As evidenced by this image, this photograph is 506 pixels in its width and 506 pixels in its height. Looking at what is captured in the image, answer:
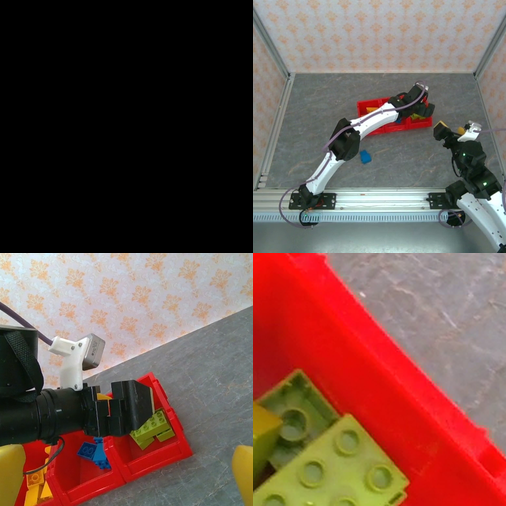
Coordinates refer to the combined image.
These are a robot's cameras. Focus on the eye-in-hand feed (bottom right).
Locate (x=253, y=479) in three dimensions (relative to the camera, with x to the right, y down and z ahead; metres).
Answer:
(-0.045, 0.035, 0.182)

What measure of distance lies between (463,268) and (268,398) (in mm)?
126

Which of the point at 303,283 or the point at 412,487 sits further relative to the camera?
the point at 412,487

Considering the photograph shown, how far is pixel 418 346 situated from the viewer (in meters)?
0.244

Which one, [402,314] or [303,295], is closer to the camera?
[303,295]

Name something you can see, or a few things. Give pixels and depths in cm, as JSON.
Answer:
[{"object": "green legos", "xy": [262, 493], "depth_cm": 16.5}]

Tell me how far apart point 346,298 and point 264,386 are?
0.077 meters

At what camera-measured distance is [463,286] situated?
258 mm

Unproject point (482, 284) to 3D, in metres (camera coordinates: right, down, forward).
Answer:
(0.052, -0.048, 0.261)

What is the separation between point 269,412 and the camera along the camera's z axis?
0.607 ft

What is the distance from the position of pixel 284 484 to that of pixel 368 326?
58 millimetres

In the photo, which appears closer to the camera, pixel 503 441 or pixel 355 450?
pixel 355 450

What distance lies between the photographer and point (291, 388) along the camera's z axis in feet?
0.657

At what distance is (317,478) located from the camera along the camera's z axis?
171mm

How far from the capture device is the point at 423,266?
0.842ft

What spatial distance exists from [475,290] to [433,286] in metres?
0.022

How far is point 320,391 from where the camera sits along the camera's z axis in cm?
20.4

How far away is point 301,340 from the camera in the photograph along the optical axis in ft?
0.619
